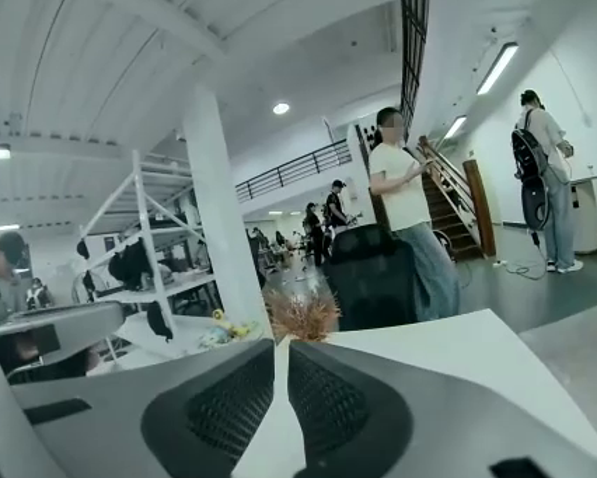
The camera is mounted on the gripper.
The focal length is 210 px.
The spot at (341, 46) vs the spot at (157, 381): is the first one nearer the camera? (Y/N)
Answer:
N
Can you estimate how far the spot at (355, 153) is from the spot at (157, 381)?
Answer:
approx 3.51 meters
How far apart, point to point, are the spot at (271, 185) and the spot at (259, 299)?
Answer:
About 5.80 meters.
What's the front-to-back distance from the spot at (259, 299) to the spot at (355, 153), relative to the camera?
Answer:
That's about 1.56 meters.
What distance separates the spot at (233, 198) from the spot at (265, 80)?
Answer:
About 4.83 meters.
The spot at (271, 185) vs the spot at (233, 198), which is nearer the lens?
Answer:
Should be the spot at (233, 198).
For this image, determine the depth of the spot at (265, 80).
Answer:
I'd estimate 4.59 meters.
